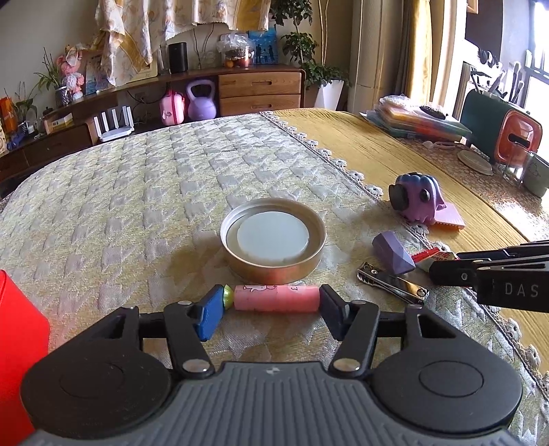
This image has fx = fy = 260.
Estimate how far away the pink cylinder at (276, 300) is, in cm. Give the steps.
Physical span ≈ 1.6 cm
Endpoints: (276, 285), (276, 311)
Apparent span = 311 - 285 = 26 px
Distance from the camera = focal length × physical span / apparent span = 260 × 1.6 / 26 = 16.0 cm
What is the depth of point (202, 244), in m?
0.204
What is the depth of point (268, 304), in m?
0.150
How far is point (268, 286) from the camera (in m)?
0.159
